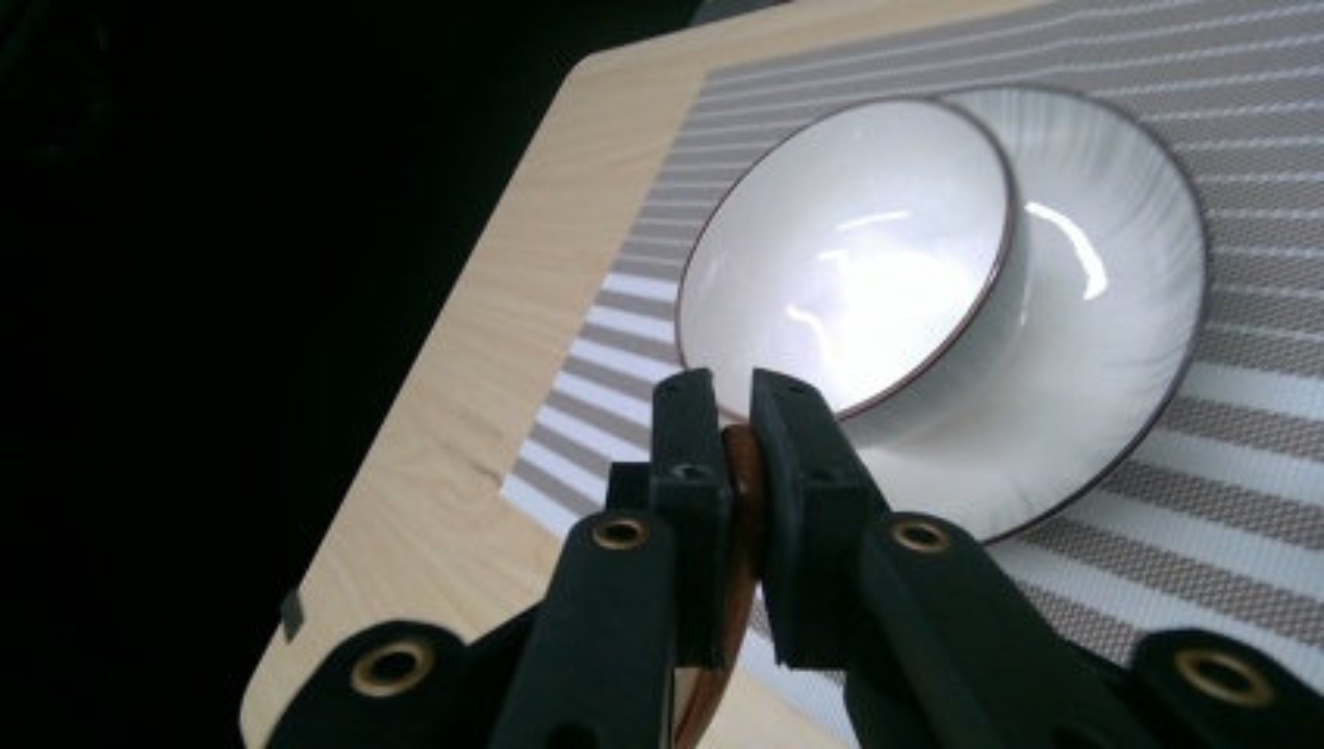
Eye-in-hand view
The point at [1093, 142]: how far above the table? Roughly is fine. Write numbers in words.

twenty-three millimetres

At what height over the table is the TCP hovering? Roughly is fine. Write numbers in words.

one hundred fifty millimetres

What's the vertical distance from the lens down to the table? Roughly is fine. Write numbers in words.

two hundred thirty-two millimetres

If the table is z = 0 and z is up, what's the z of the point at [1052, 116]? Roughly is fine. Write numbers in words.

twenty-six millimetres

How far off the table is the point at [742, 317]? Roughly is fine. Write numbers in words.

fifty-nine millimetres

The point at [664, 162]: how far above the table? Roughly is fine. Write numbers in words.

zero millimetres

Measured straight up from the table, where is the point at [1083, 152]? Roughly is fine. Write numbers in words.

twenty millimetres

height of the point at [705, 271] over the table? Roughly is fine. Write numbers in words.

seventy millimetres

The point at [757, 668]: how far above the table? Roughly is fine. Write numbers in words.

zero millimetres

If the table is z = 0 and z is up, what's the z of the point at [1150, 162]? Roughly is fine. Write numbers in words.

twenty-eight millimetres

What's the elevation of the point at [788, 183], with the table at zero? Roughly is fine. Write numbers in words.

sixty-six millimetres

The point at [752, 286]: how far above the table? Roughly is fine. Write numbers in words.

fifty-nine millimetres

